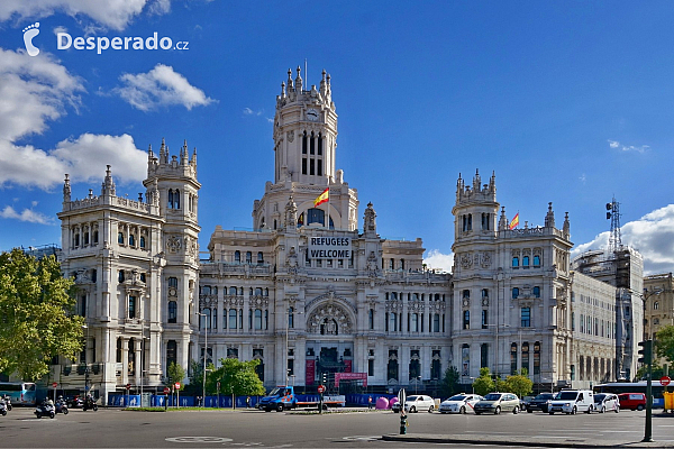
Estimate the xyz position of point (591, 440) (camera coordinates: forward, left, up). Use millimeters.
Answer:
(40656, -12069, -10257)

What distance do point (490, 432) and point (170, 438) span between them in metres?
17.3

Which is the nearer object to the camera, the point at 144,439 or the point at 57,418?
the point at 144,439

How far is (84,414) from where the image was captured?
7412 centimetres

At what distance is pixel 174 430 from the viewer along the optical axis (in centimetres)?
4975

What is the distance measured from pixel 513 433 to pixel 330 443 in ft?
38.2

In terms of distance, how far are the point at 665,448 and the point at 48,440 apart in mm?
28738

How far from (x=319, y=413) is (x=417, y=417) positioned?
12118mm

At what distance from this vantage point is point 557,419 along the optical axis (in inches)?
2552

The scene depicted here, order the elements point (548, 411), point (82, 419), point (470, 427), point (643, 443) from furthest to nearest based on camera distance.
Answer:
point (548, 411)
point (82, 419)
point (470, 427)
point (643, 443)

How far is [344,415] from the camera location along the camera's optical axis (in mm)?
75000

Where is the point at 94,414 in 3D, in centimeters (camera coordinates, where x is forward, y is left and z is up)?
(7419, 2095, -1648)

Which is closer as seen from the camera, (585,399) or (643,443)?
(643,443)

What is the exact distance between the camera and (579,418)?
220 ft

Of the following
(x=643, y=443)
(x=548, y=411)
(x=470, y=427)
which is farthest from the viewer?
(x=548, y=411)

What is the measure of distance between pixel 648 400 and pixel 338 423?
75.3 ft

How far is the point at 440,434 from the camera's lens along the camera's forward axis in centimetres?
4478

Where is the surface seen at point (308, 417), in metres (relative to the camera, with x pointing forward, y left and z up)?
(72.12, 2.41, -16.21)

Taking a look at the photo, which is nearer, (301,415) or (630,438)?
(630,438)

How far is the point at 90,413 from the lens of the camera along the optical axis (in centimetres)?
7719

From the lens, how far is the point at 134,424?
56.3 metres

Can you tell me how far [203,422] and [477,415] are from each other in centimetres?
2556

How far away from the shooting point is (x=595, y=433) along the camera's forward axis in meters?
46.1
